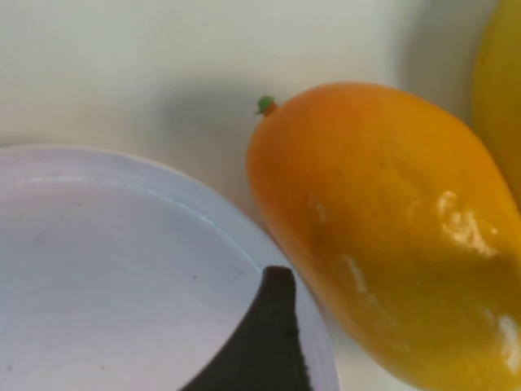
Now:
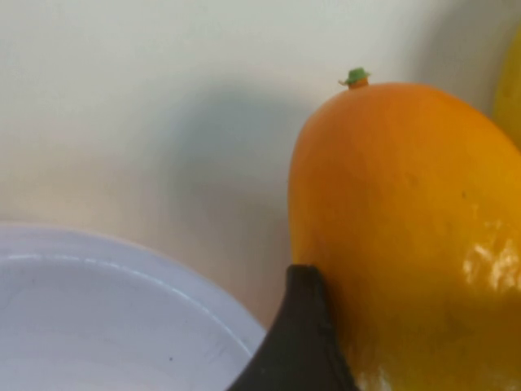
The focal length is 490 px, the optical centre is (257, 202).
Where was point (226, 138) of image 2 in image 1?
[246, 98]
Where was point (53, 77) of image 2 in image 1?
[100, 37]
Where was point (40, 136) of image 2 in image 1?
[87, 87]
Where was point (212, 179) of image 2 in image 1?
[232, 133]
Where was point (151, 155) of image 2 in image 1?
[181, 109]
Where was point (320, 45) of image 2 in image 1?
[331, 21]
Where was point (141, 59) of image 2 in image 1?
[176, 25]
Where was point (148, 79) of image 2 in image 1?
[182, 43]
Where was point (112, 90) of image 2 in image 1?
[151, 51]
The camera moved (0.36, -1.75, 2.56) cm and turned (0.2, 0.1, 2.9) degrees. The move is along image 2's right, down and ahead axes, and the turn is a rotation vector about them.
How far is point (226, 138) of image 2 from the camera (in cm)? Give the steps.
In image 1: (246, 98)
Lens distortion: small
Without the rotation = (246, 98) rotated by (-0.2, -0.1, -2.9) degrees = (240, 100)
Shift in y = 100 - 138 = -38 px
Pixels from centre = 100 - 202 = -102 px
Depth = (focal length * move down - pixels from centre * move ahead) / shift = (490 * (-1.75) - (-102) * 2.56) / (-38) = (-857.5 - (-261.12)) / (-38) = -596.38 / (-38) = 15.7 cm
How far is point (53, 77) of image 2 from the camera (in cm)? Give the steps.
In image 1: (100, 37)
Lens distortion: small
Without the rotation = (100, 37) rotated by (-0.2, -0.1, -2.9) degrees = (91, 47)
Shift in x = 91 - 53 = 38 px
Pixels from centre = 91 - 257 = -166 px
Depth = (focal length * move right - pixels from centre * move ahead) / shift = (490 * 0.36 - (-166) * 2.56) / 38 = (176.4 - (-424.96)) / 38 = 601.36 / 38 = 15.8 cm
